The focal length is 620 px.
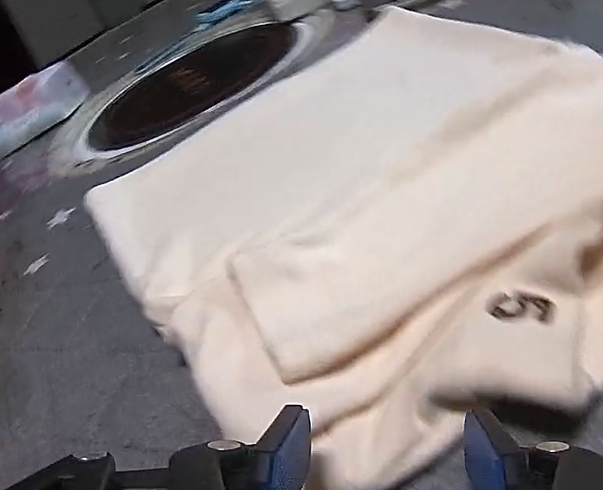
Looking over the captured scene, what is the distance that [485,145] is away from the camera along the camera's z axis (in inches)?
10.65

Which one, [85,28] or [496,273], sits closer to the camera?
[496,273]

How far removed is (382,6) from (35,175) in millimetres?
371

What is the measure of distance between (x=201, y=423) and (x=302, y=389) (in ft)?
0.167

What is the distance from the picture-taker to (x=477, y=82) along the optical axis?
34.2 centimetres

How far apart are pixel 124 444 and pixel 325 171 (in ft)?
0.568

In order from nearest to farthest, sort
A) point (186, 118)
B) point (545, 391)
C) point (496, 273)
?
point (545, 391) < point (496, 273) < point (186, 118)

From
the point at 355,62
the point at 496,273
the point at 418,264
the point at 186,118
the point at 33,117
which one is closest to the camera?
the point at 496,273

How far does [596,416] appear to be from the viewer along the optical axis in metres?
0.164

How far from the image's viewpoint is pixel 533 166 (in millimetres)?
242

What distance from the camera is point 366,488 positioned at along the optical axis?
0.172 meters

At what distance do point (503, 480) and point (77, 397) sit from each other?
0.230 meters

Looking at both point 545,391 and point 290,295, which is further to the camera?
point 290,295

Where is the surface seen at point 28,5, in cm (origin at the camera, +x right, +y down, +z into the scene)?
(-221.4, -188.7, 427.4)

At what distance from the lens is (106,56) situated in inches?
35.12

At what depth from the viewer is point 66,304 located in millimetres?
345

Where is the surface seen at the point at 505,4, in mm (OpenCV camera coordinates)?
(157, -194, 444)

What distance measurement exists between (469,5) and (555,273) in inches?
13.78

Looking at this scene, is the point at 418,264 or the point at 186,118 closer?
the point at 418,264

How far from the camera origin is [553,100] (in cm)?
26.7

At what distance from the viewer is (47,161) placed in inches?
23.12

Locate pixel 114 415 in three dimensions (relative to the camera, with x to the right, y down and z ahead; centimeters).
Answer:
(-8.3, 7.2, 25.1)

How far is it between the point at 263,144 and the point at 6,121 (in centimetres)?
44.6
